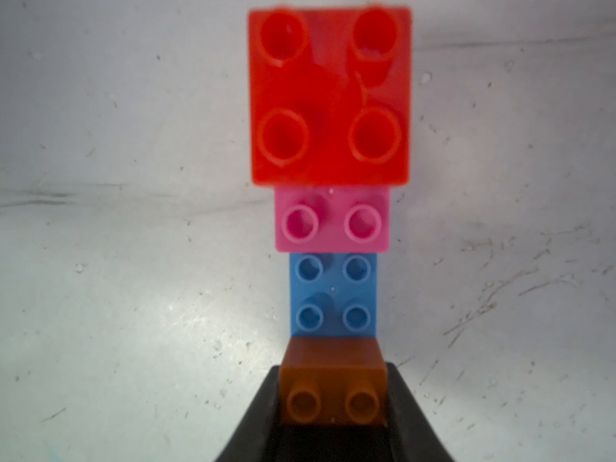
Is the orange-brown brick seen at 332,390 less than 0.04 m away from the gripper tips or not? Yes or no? yes
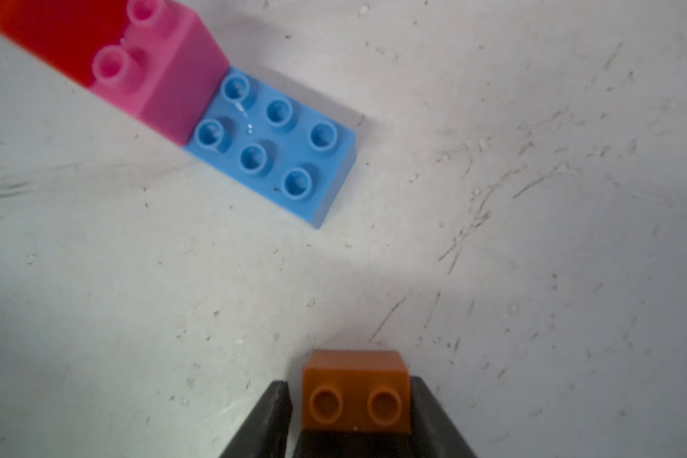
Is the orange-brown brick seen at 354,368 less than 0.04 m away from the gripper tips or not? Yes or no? yes
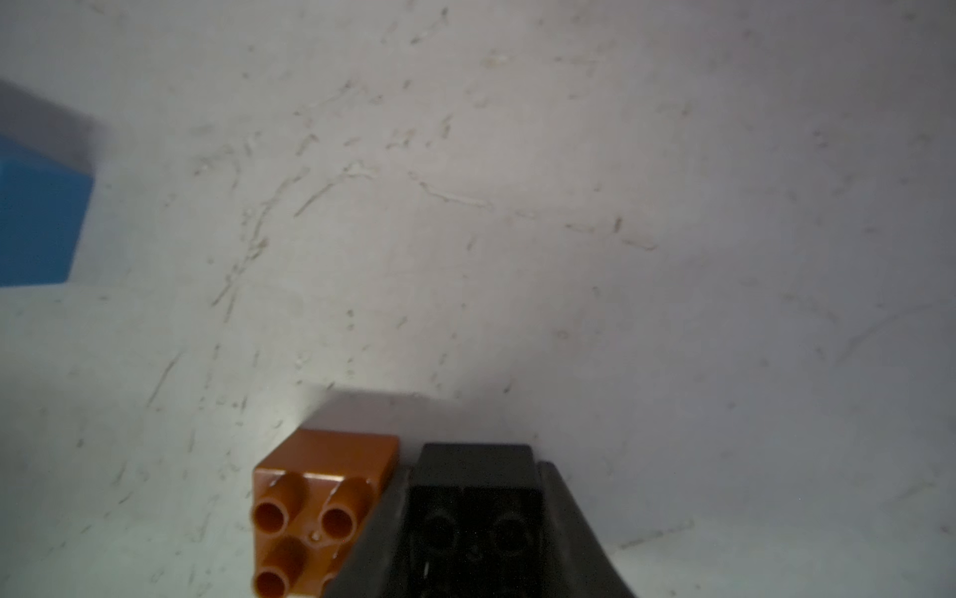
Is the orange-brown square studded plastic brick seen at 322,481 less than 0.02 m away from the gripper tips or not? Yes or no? no
